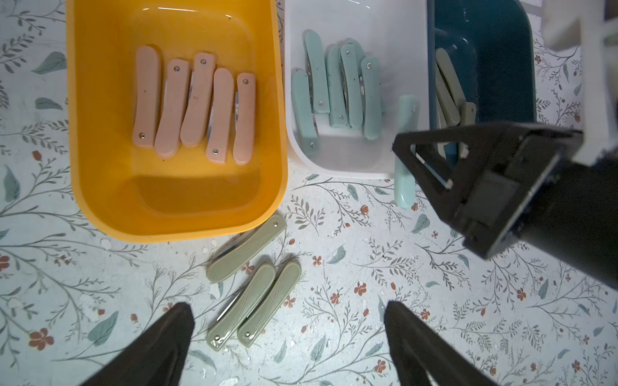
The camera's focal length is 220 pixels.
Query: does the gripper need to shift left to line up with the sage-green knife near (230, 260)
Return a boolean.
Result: True
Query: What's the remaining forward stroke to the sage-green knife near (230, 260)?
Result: Around 11.7 centimetres.
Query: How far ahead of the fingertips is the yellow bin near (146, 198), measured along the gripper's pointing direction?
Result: Around 13.7 centimetres.
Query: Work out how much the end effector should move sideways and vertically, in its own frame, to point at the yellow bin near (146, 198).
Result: Left: 15.4 centimetres, down: 2.1 centimetres.
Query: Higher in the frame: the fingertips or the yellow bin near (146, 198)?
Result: The yellow bin near (146, 198).
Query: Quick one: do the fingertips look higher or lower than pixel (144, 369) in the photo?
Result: Higher.
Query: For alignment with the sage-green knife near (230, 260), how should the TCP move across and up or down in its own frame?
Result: Left: 6.9 centimetres, down: 8.2 centimetres.
